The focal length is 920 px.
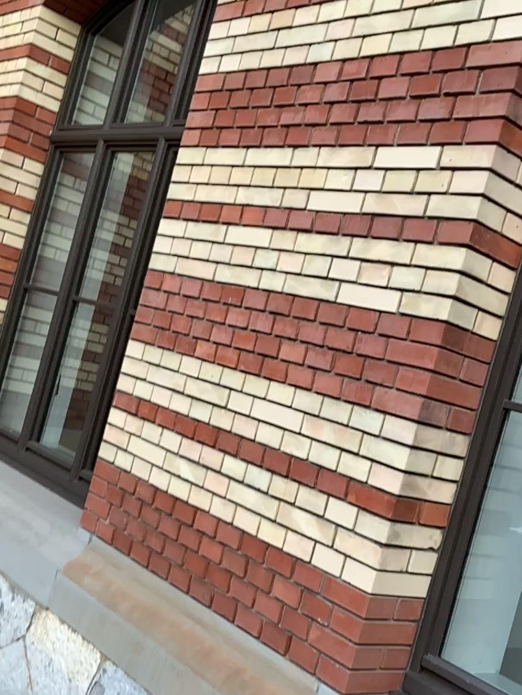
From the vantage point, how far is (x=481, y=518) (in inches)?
107

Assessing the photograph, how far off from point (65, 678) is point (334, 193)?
1991mm

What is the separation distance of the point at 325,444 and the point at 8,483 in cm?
207

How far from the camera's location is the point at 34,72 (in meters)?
5.09

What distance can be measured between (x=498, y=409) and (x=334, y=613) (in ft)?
2.42

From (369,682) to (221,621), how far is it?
23.1 inches

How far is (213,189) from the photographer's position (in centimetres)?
342

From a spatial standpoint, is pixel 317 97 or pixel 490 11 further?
pixel 317 97

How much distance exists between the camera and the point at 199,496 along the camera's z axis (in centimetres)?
311

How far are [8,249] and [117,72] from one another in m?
1.11

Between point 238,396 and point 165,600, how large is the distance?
74 cm

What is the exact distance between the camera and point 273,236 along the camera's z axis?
10.1ft

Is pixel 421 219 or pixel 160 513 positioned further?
pixel 160 513

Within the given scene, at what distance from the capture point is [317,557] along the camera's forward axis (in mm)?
2662

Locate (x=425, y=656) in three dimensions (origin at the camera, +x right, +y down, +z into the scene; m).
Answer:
(0.46, 0.88, 2.56)

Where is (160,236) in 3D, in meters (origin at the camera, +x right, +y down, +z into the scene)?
(-0.39, -0.43, 3.61)

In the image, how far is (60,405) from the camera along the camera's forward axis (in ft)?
14.9

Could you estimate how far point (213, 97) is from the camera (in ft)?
11.5

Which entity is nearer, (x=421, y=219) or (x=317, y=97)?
(x=421, y=219)

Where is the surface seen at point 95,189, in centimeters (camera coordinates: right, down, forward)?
(-81, -78, 458)

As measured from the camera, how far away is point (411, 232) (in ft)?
8.83
